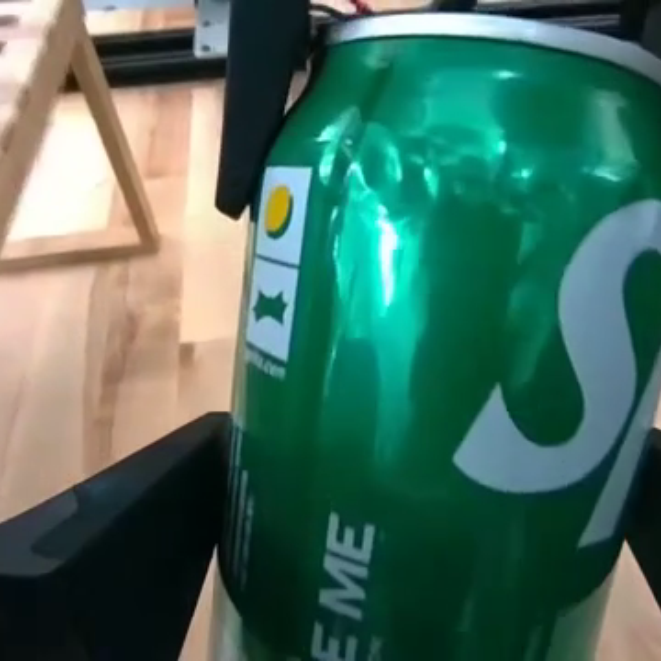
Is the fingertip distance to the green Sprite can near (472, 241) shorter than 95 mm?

Yep.

